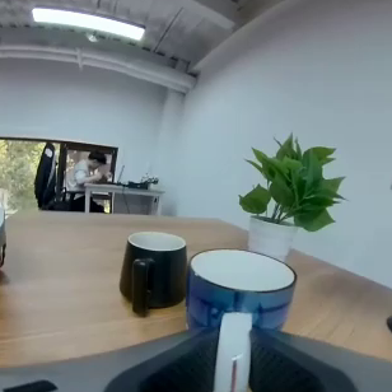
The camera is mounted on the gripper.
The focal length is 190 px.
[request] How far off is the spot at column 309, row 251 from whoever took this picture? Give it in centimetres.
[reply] 89.2 cm
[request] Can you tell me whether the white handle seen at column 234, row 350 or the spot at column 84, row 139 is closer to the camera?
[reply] the white handle seen at column 234, row 350
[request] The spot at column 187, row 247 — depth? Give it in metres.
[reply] 0.440 m
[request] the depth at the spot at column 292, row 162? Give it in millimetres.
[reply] 289 mm
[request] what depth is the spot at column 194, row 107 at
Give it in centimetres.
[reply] 259.8 cm
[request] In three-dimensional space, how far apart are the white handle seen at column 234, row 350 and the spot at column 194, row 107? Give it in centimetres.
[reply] 282.6 cm
